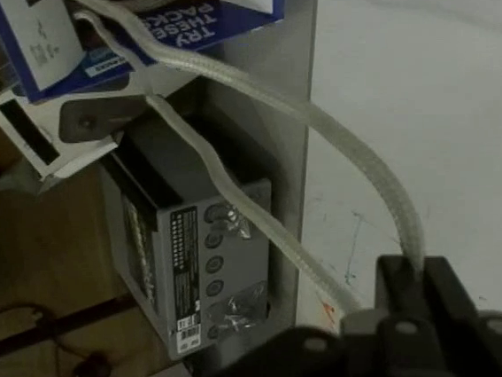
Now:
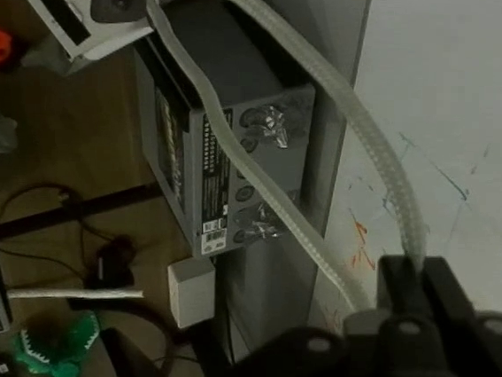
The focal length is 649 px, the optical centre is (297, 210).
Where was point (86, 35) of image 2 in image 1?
[55, 155]
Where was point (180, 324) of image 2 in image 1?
out of view
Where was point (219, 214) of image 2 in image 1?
[191, 310]
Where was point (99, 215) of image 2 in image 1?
[73, 332]
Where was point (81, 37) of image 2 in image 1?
[50, 157]
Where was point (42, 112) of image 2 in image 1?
[15, 232]
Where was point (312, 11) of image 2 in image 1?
[261, 115]
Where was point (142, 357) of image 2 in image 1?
out of view
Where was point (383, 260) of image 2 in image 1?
on the gripper
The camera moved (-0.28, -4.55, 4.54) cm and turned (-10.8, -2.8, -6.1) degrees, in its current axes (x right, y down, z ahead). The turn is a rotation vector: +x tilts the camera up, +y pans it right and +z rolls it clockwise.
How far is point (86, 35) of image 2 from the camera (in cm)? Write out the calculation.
Match in image 1: (55, 155)
Lens distortion: small
Without the rotation = (55, 155) rotated by (10.8, 2.8, 6.1) degrees = (96, 6)
Shift in y = 6 - 35 = -29 px
Pixels from centre = 6 - 210 = -204 px
Depth = (focal length * move down - pixels from centre * move ahead) / shift = (649 * (-4.55) - (-204) * 4.54) / (-29) = (-2952.95 - (-926.16)) / (-29) = -2026.79 / (-29) = 69.9 cm
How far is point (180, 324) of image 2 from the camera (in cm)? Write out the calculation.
Match in image 1: out of view, so can't triangulate
Estimated depth ≈ 116.6 cm
